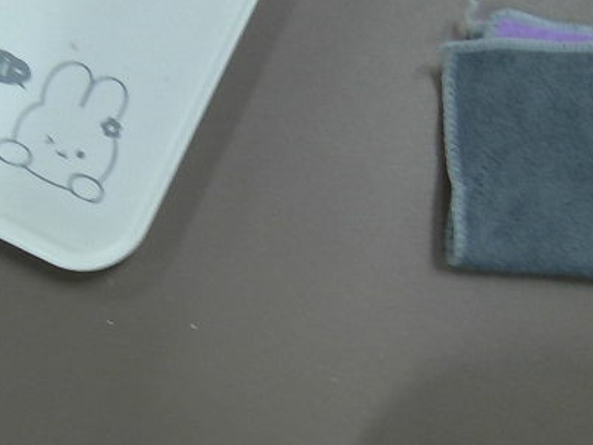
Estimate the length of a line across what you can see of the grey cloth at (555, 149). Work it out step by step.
Actual span ≈ 13.0 cm
Edge pixels: (555, 22), (555, 276)
Span in pixels = 276 - 22 = 254 px
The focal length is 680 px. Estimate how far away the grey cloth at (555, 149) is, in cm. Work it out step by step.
Distance from the camera = focal length × actual span / span in pixels = 680 × 13.0 / 254 = 34.8 cm
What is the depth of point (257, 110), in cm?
34.7
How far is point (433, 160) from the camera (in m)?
0.344
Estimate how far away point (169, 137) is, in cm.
34.5
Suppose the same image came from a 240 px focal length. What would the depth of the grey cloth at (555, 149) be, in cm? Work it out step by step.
Distance from the camera = focal length × actual span / span in pixels = 240 × 13.0 / 254 = 12.3 cm
